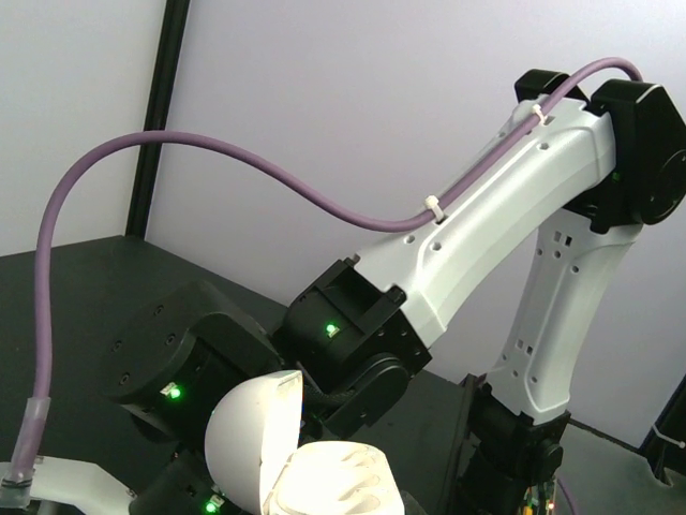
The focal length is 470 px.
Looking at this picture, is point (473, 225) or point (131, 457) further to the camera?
point (131, 457)

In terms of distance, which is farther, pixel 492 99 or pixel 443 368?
pixel 443 368

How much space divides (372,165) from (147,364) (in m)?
0.640

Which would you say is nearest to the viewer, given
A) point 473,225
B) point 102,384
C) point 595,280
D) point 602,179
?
point 102,384

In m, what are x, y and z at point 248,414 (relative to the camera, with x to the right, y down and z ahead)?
(-0.040, 0.067, 0.197)

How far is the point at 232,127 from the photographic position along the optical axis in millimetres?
868

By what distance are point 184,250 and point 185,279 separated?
0.490ft

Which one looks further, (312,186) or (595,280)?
(312,186)

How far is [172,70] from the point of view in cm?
87.4

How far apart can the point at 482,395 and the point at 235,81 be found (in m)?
0.687

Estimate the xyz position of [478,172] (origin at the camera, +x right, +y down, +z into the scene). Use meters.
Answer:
(0.085, -0.054, 0.296)

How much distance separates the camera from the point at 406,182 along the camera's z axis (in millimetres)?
783

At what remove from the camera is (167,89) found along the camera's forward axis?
880 mm

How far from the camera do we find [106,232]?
0.913m

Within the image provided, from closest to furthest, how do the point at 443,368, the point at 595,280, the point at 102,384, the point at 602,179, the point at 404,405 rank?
the point at 102,384 → the point at 602,179 → the point at 595,280 → the point at 404,405 → the point at 443,368

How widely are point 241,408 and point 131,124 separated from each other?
2.682 feet

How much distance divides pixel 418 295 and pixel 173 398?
13.8 centimetres

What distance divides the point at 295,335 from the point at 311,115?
0.612m

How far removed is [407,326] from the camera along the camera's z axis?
26.4 centimetres

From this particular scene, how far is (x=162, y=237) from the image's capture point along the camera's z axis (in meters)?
0.965

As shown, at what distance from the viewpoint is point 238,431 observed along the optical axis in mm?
195

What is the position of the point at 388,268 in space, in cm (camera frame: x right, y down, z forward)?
(2.7, 0.7, 27.8)

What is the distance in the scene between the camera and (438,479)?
0.533 metres
